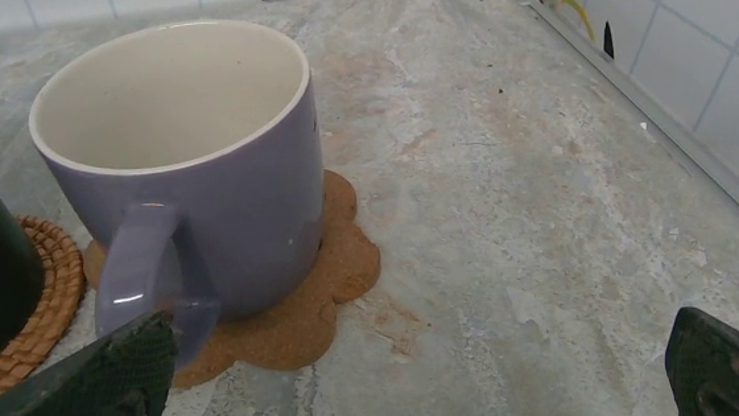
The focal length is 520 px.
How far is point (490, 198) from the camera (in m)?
0.259
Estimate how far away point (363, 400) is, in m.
0.183
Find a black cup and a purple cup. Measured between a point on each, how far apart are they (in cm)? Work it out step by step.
Black cup: at (13, 274), depth ≈ 19.1 cm
Purple cup: at (174, 135), depth ≈ 21.2 cm
Gap across the image ≈ 7.4 cm
Depth gap = 21.2 - 19.1 = 2.1 cm
Straight-line distance = √(gap across the image² + depth gap²) = √(7.4² + 2.1²) = 7.7 cm
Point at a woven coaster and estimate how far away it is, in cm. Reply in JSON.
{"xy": [45, 326], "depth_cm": 19.8}
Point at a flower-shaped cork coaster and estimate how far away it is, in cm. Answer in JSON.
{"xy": [287, 337], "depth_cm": 19.6}
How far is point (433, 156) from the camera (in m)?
0.282
